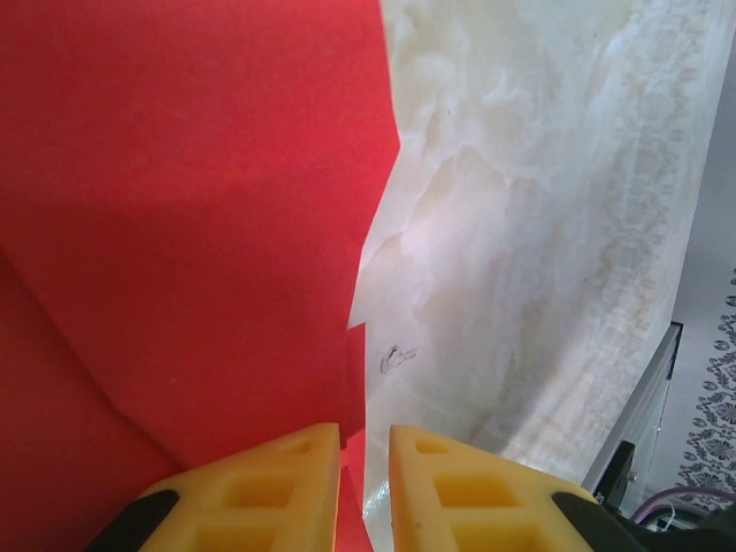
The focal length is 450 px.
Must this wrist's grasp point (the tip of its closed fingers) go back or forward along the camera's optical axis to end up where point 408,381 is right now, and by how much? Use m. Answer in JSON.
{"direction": "forward", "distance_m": 0.022}

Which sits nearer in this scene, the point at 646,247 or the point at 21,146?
the point at 21,146

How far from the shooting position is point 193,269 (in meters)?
0.063

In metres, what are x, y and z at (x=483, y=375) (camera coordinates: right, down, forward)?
(0.041, 0.031, 0.149)

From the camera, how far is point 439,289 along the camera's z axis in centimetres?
11.7

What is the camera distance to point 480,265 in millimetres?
130

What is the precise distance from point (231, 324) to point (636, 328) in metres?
0.350

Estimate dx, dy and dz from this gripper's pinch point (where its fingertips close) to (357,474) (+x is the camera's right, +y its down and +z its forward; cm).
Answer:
(-0.2, 1.1, 1.1)

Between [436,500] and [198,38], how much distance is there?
68 millimetres

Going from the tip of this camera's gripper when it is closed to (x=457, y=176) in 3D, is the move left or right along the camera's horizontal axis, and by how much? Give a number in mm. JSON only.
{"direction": "right", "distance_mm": 23}

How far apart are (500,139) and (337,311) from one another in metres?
0.070

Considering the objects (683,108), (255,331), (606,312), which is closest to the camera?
(255,331)

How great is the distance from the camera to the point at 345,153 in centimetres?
7.9

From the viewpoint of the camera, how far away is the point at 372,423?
0.355 ft

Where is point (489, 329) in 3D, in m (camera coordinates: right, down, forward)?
(0.041, 0.016, 0.144)

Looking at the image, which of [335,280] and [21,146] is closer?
[21,146]

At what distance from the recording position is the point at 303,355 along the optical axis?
0.271 ft

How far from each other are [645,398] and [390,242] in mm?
444

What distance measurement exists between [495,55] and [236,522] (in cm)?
11.2

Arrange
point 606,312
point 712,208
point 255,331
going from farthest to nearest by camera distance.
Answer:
1. point 712,208
2. point 606,312
3. point 255,331

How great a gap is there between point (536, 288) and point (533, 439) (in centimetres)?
8.2

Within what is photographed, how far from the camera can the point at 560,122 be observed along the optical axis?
148mm

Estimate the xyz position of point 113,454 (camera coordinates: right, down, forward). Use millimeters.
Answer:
(-34, 24, 61)

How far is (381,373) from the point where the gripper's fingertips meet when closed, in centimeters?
1.8

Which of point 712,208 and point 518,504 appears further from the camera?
point 712,208

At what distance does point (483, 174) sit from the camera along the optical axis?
119mm

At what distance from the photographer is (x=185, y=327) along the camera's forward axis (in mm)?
65
